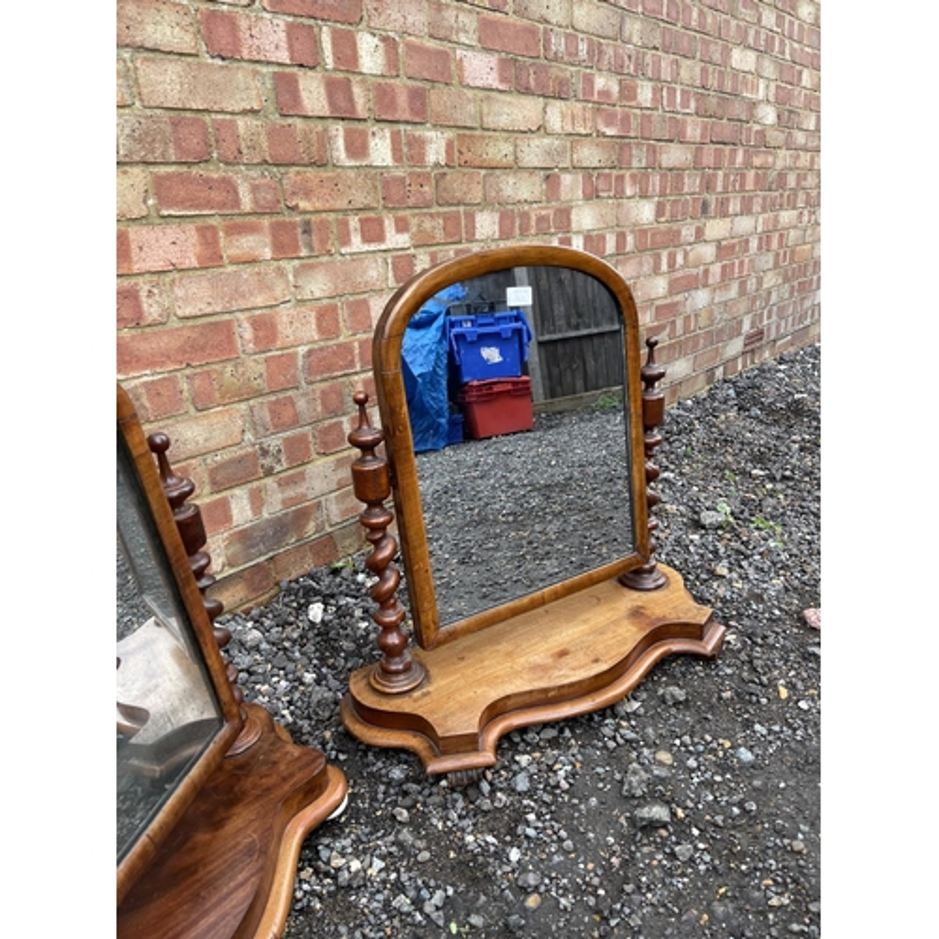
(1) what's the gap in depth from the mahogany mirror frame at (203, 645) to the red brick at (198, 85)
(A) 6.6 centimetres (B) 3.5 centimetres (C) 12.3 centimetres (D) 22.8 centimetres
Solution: D
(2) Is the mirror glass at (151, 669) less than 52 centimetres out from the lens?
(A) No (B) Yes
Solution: A
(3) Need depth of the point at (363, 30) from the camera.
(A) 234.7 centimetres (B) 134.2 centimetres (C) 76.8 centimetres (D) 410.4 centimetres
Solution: B
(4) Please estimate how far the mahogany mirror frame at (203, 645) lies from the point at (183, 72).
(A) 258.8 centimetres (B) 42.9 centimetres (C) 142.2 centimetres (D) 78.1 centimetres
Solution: D
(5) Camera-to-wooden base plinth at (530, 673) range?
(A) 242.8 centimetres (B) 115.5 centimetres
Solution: B
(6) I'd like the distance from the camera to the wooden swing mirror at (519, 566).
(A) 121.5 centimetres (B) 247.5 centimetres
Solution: A
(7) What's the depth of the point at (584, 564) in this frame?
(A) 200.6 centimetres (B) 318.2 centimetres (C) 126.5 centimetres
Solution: C
